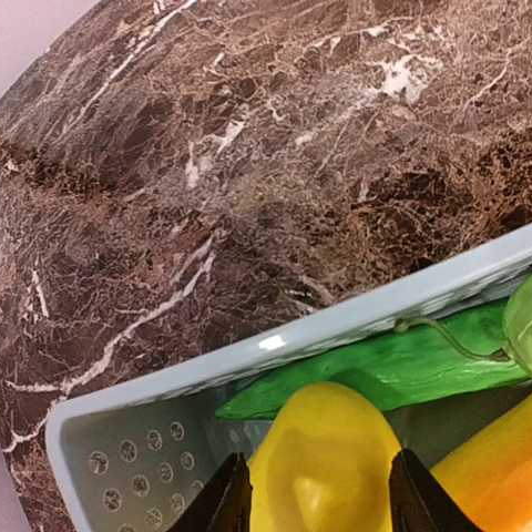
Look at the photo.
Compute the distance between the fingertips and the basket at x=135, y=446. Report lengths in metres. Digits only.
0.08
